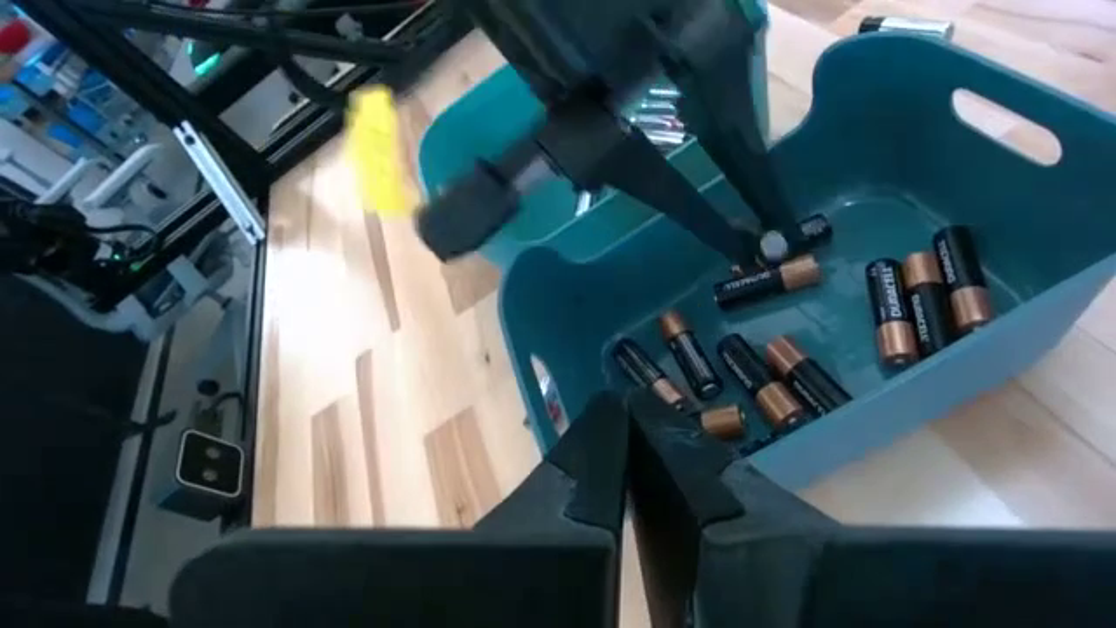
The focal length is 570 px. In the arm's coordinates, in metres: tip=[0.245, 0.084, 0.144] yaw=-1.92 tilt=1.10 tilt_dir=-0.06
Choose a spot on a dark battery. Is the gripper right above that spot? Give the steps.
Dark battery: at (925, 281)
Going straight down, the gripper lands at: (790, 584)
Offset right in the image ≈ 0.084 m
Offset up in the image ≈ 0.104 m
Image right, in the arm's axes = (cos(yaw), sin(yaw)) = (cos(-1.92), sin(-1.92)) = (-0.342, -0.940)
Image up, in the arm's axes = (-sin(yaw), cos(yaw)) = (0.940, -0.342)
Move = offset right × image right + offset up × image up = 0.084 × (-0.342, -0.940) + 0.104 × (0.940, -0.342) = (0.069, -0.115) m
Goal = tip + move = (0.245, 0.084) + (0.069, -0.115) = (0.314, -0.031) m
Length of the move = √(0.069² + (-0.115)²) = 0.134 m
Lined up (within 0.02 m)? 0.134 ≥ 0.02, so no
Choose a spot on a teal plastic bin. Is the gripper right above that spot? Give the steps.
Teal plastic bin: at (890, 166)
Going straight down, the gripper lands at: (790, 584)
Offset right in the image ≈ 0.092 m
Offset up in the image ≈ 0.168 m
Image right, in the arm's axes = (cos(yaw), sin(yaw)) = (cos(-1.92), sin(-1.92)) = (-0.342, -0.940)
Image up, in the arm's axes = (-sin(yaw), cos(yaw)) = (0.940, -0.342)
Move = offset right × image right + offset up × image up = 0.092 × (-0.342, -0.940) + 0.168 × (0.940, -0.342) = (0.126, -0.144) m
Goal = tip + move = (0.245, 0.084) + (0.126, -0.144) = (0.371, -0.060) m
Length of the move = √(0.126² + (-0.144)²) = 0.191 m
Lined up (within 0.02 m)? 0.191 ≥ 0.02, so no
